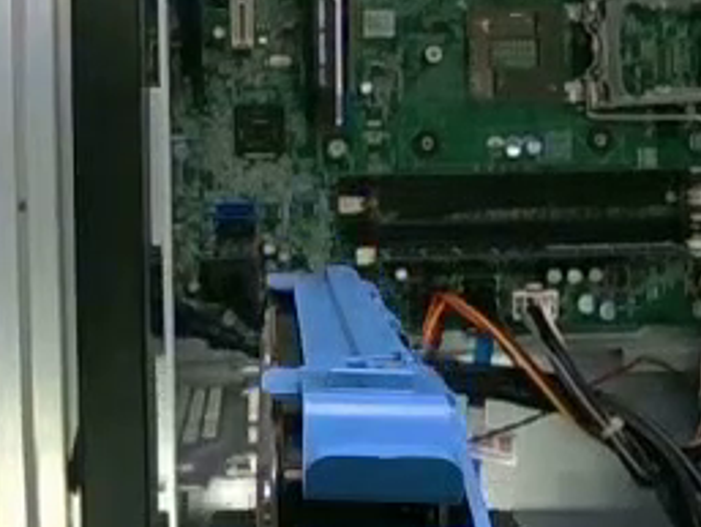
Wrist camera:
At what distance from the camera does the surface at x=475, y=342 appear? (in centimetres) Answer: 43.6 centimetres
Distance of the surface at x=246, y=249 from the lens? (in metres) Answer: 0.457 metres
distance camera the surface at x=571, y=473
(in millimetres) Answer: 503 millimetres
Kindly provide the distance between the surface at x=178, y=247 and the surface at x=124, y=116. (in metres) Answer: 0.164 metres
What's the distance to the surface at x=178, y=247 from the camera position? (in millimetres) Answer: 457 millimetres
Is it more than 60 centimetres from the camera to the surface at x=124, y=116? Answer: No
